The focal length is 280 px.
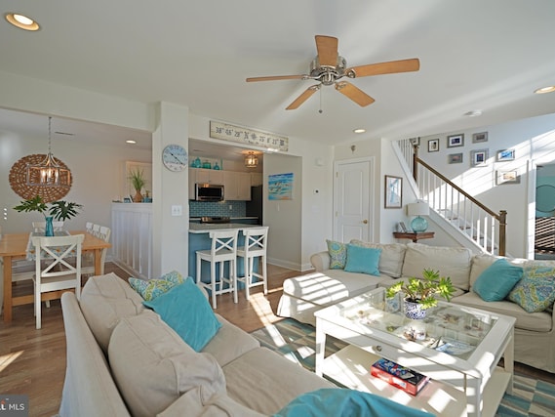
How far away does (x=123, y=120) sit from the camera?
3.27 m

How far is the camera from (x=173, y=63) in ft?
7.97

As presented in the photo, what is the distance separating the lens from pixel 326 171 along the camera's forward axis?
5.61m

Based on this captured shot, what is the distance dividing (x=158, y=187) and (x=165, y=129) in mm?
701

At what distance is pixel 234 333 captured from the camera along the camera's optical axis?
171 centimetres

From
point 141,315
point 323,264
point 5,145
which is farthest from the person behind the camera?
point 5,145

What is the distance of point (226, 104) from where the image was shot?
133 inches

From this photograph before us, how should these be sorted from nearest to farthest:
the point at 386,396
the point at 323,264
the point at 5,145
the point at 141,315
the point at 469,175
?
1. the point at 141,315
2. the point at 386,396
3. the point at 323,264
4. the point at 5,145
5. the point at 469,175

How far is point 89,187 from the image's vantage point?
5553mm

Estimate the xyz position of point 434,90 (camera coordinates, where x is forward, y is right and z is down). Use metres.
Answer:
(2.96, 1.64, -1.24)

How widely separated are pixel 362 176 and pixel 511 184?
3.16 metres

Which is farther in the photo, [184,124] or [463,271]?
[184,124]

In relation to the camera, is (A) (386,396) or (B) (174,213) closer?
(A) (386,396)

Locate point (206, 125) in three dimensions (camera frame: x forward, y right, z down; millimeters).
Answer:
(3863, -986, -1147)

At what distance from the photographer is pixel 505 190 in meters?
5.76

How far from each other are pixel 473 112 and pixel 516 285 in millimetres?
2290

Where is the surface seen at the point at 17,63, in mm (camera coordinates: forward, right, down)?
(2424, -2285, -1266)

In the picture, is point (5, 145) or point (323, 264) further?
point (5, 145)

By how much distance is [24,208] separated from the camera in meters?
3.14

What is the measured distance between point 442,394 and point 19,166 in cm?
666

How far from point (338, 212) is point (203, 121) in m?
3.10

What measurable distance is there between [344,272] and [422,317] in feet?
4.07

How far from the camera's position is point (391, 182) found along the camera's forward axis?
5.08m
